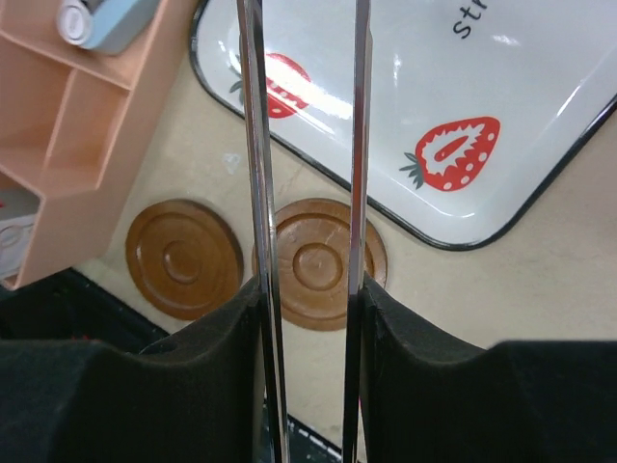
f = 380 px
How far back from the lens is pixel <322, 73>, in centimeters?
26.9
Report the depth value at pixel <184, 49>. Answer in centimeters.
28.4
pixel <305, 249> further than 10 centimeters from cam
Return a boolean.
True
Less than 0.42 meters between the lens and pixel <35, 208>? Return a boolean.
True
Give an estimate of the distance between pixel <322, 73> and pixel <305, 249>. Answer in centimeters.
13.2
